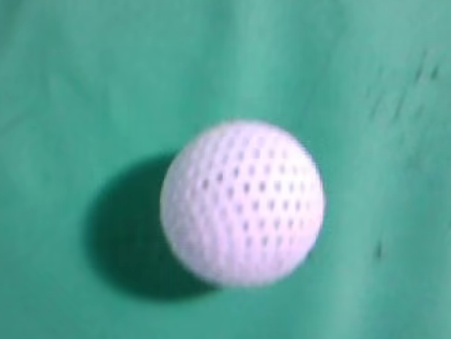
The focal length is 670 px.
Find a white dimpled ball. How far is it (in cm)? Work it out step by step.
Location: (243, 201)
Endpoints: (184, 264), (302, 146)
Size in the image = √((302 - 184)² + (264 - 146)²) = 167 px
Actual size ≈ 4.0 cm
Depth = focal length · actual size / size in the image = 670 · 4.0 / 167 = 16.0 cm
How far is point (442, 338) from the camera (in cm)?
18.9
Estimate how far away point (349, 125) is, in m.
0.191
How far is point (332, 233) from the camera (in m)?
0.191
